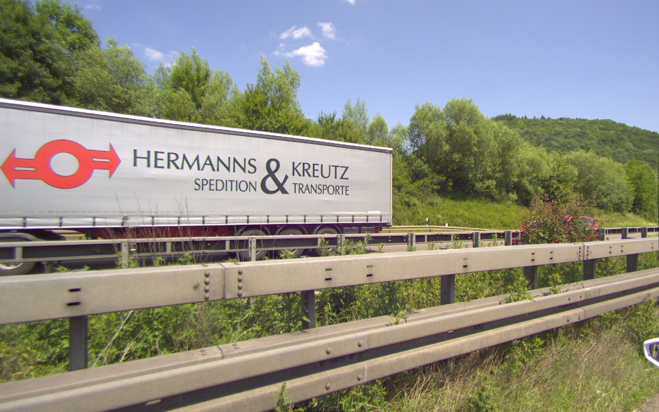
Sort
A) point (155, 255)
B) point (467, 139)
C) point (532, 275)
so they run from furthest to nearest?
point (467, 139), point (532, 275), point (155, 255)

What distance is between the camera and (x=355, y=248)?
446 centimetres

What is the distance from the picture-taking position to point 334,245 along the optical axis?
4.87 meters

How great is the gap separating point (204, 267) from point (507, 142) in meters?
39.9

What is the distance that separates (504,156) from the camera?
3945 centimetres

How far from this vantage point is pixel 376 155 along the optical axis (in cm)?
1321

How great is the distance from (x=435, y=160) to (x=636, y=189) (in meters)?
50.8

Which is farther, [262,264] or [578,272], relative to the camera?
[262,264]

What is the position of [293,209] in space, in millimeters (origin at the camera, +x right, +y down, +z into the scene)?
(-1309, 33, 11421)

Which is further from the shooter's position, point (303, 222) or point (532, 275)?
point (303, 222)

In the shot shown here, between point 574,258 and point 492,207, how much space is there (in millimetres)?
37886

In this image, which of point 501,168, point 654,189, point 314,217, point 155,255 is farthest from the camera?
point 654,189

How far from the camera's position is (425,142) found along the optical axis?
37.9 meters

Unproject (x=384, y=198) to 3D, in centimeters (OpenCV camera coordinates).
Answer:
(207, -38, 1338)

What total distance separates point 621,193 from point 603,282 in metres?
69.6

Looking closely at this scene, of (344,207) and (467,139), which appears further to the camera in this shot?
(467,139)

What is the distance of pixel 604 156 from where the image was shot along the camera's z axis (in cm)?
5994

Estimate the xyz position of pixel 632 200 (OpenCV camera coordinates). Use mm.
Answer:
(56191, -1388, 63173)

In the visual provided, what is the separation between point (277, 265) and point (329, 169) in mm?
4113

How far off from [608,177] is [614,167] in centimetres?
889

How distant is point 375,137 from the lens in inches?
1209

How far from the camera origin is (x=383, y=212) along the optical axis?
519 inches

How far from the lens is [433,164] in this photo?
120ft
